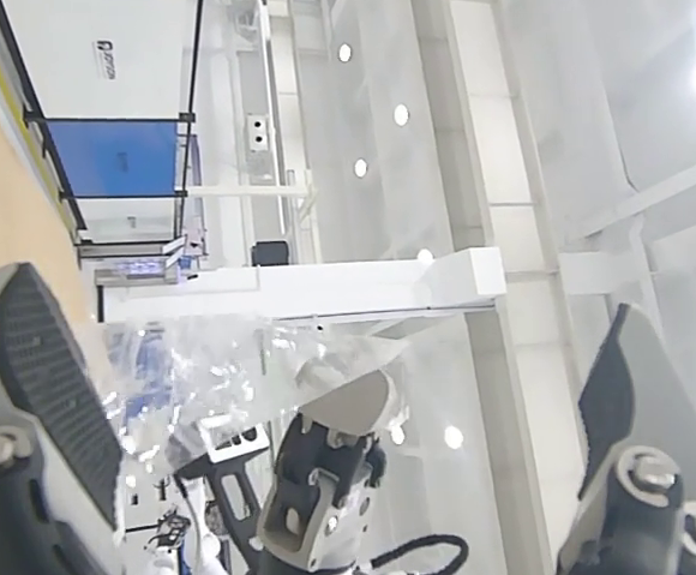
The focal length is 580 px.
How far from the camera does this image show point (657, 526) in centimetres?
7.1

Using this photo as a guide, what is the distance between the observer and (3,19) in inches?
113.81

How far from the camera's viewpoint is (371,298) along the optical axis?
763.3 cm

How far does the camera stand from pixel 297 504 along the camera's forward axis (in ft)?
1.054

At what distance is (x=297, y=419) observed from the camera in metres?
0.331
